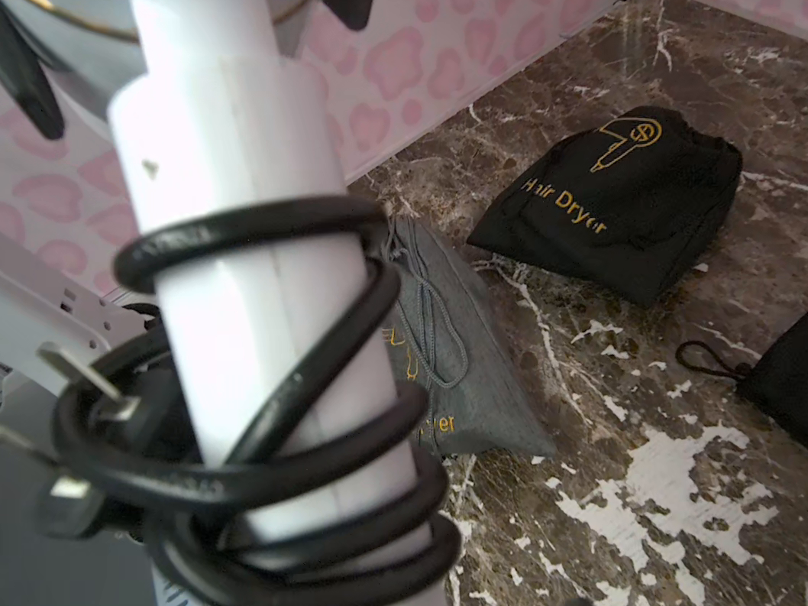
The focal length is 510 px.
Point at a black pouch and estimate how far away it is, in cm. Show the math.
Pixel: (613, 212)
Endpoints: (534, 164), (717, 229)
Size in pixels = √((717 − 534)² + (229 − 164)²) = 194 px
Actual size ≈ 16.3 cm
Distance = focal length × actual size / size in pixels = 510 × 16.3 / 194 = 42.9 cm
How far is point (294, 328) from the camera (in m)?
0.07
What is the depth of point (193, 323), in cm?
7.0
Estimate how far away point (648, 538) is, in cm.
35.9
